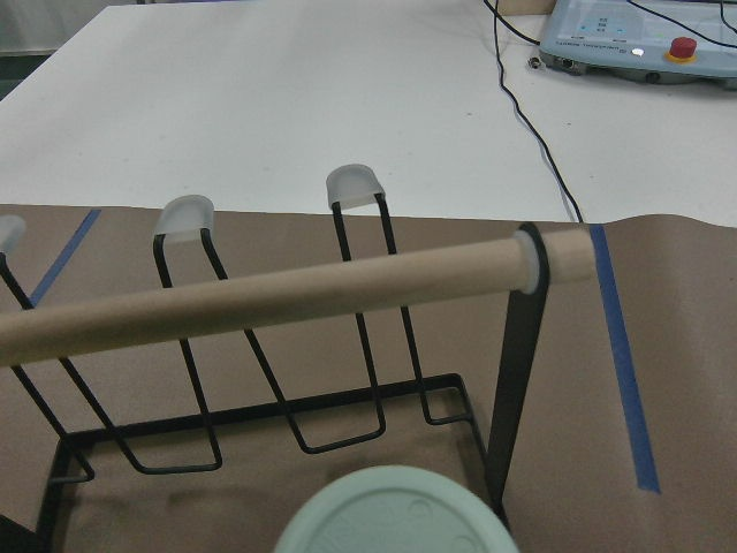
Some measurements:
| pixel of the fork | fork not visible |
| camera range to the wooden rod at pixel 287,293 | 13.8 centimetres |
